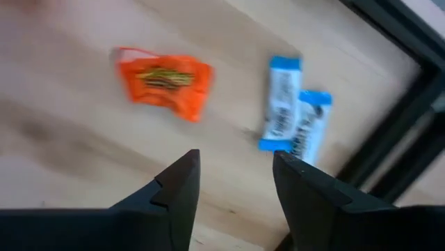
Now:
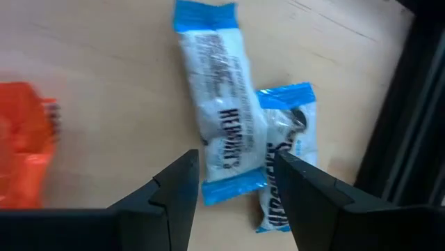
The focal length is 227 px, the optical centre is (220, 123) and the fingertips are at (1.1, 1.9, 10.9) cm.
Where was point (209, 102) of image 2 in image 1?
[276, 102]
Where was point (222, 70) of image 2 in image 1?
[287, 89]
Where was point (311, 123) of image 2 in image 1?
[324, 116]
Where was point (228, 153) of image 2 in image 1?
[277, 128]
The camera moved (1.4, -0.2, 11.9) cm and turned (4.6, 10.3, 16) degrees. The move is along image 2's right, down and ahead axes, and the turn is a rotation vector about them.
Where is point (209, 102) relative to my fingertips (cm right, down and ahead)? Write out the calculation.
Same point in image 1: (276, 102)
Lens distortion: small
With the camera's turn undone = (276, 102) rotated by (-4.6, -10.3, -16) degrees = (229, 112)
Shift in x = 229 − 209 = 20 px
Pixels from centre = 229 − 220 = 9 px
Depth = (focal length × move right − pixels from centre × move ahead) / shift = (227 × 1.4 − 9 × 11.9) / 20 = (317.8 − 107.1) / 20 = 210.7 / 20 = 10.5 cm
Right of the camera = (x − centre x) × depth / focal length = (209 − 220) × 10.5 / 227 = -0.5 cm
Down from the camera = (y − centre y) × depth / focal length = (102 − 123) × 10.5 / 227 = -1.0 cm
Offset = (right, down, depth) − fingertips = (-0.5, -1.0, 10.5) − (1.1, 1.9, 10.9) = (-1.6, -2.9, -0.4) cm
Between the fingers? no
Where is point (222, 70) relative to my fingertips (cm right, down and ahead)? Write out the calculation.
Same point in image 1: (287, 89)
Lens distortion: small
With the camera's turn undone = (287, 89) rotated by (-4.6, -10.3, -16) degrees = (236, 97)
Shift in y = 97 − 70 = 27 px
Pixels from centre = 97 − 123 = -26 px
Depth = (focal length × move down − pixels from centre × move ahead) / shift = (227 × (-0.2) − (-26) × 11.9) / 27 = (-45.4 − (-309.4)) / 27 = 264 / 27 = 9.8 cm
Right of the camera = (x − centre x) × depth / focal length = (222 − 220) × 9.8 / 227 = 0.1 cm
Down from the camera = (y − centre y) × depth / focal length = (70 − 123) × 9.8 / 227 = -2.3 cm
Offset = (right, down, depth) − fingertips = (0.1, -2.3, 9.8) − (1.1, 1.9, 10.9) = (-1.0, -4.2, -1.1) cm
Between the fingers? no
